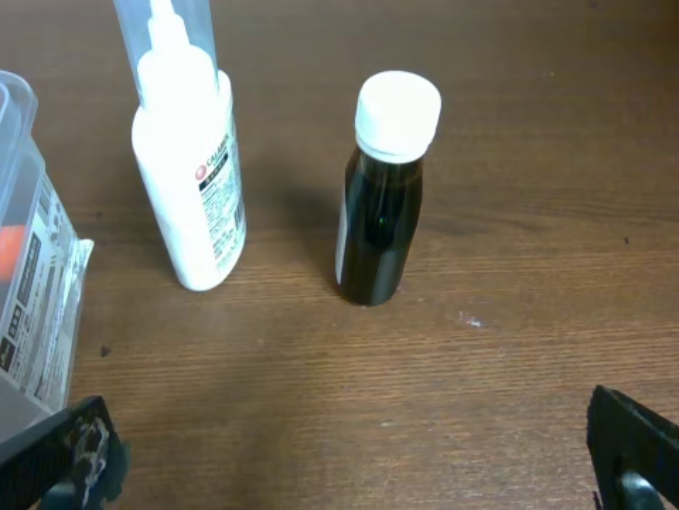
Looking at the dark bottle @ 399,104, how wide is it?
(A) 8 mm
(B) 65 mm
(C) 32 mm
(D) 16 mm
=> C
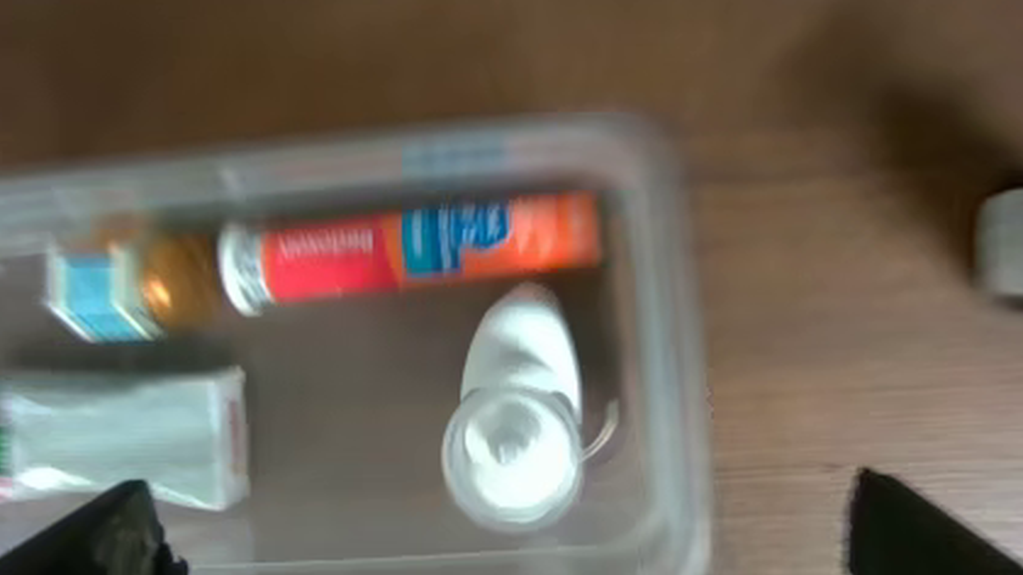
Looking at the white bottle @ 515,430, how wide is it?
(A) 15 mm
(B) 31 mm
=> B
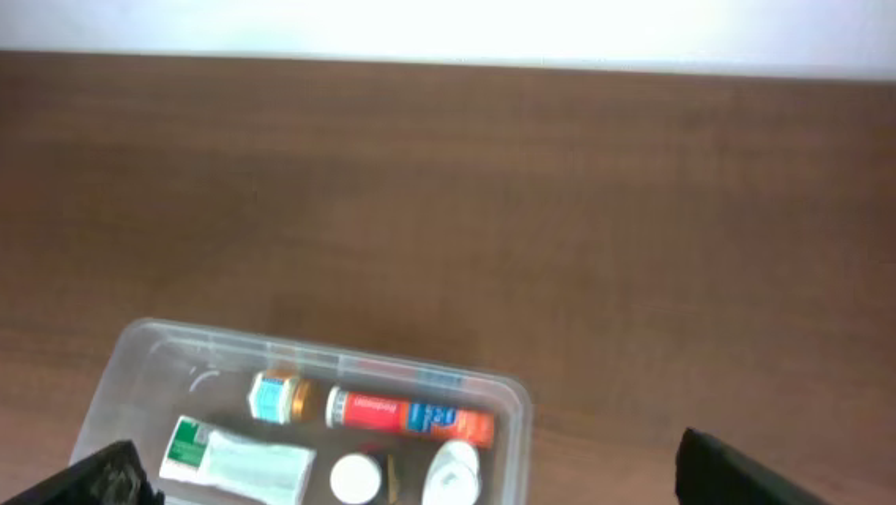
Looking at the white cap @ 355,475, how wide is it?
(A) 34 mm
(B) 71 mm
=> A
